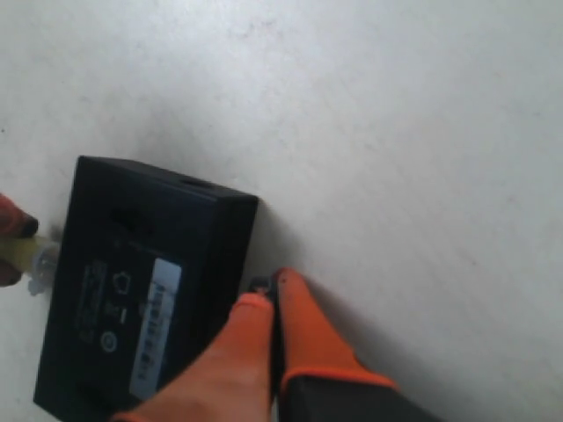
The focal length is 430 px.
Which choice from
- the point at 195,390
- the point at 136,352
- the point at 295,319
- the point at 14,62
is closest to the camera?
the point at 195,390

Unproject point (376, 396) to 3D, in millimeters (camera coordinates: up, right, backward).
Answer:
(-31, 14, -66)

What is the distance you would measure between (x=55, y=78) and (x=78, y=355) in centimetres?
10.6

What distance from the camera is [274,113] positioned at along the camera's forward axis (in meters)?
0.129

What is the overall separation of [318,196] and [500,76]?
0.178 feet

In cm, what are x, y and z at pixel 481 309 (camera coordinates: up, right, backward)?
(-2.8, 4.9, -10.6)

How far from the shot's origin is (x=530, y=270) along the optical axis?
0.331 ft

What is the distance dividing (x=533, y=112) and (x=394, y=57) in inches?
1.40

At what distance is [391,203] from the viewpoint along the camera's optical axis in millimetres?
115

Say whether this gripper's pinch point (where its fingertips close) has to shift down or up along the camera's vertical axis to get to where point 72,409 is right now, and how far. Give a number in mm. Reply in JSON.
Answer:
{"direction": "down", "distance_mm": 30}

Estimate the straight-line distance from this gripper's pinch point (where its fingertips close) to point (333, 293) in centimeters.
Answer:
1.6

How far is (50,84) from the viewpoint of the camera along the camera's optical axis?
17.1cm

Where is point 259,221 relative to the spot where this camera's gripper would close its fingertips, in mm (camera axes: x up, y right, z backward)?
(23, -6, -12)

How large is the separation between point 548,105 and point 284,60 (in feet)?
0.225

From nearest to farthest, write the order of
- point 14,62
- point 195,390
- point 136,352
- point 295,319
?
point 195,390
point 295,319
point 136,352
point 14,62

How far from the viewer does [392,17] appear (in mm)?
114

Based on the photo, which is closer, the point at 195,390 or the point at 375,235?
the point at 195,390

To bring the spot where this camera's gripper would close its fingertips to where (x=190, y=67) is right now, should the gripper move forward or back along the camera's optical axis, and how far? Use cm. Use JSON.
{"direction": "forward", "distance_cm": 2.2}

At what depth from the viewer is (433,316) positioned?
0.363 ft

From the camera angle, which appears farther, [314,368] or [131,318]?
[131,318]

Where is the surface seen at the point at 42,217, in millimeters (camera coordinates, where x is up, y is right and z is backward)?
(-10, -95, -174)

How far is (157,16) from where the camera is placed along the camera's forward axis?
14.8 cm

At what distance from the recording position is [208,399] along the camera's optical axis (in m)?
0.063

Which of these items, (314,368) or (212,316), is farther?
(212,316)

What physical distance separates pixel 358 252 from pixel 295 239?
0.019 meters

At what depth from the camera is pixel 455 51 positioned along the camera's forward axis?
0.107 m

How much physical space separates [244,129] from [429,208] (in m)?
0.059
